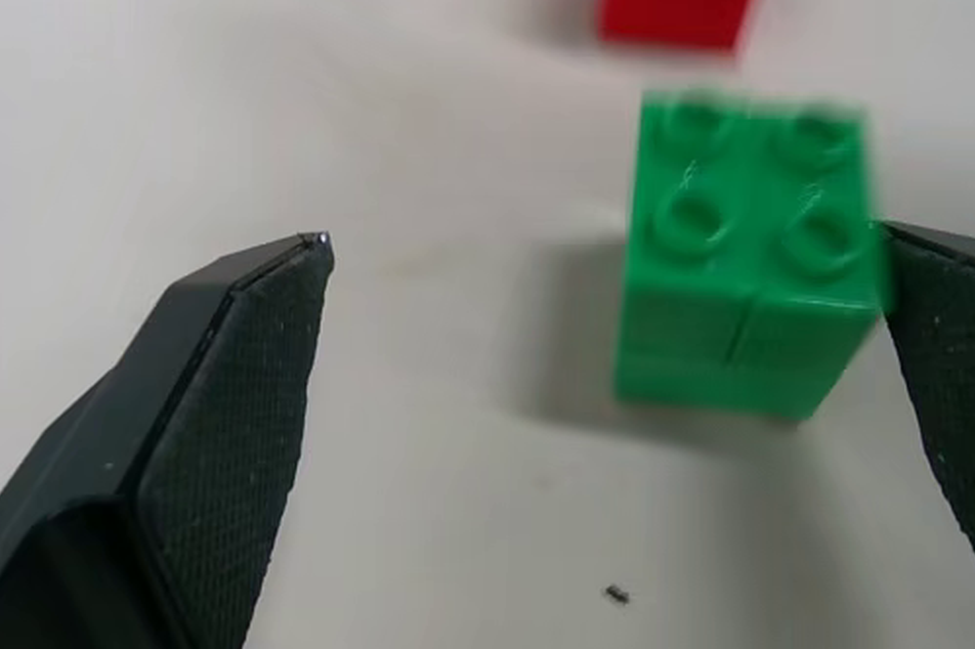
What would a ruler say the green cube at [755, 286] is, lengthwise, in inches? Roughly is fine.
About 2 in.

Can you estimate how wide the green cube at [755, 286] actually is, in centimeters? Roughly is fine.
Around 3 cm across.

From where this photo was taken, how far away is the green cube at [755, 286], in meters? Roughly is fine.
I'd estimate 0.10 m.

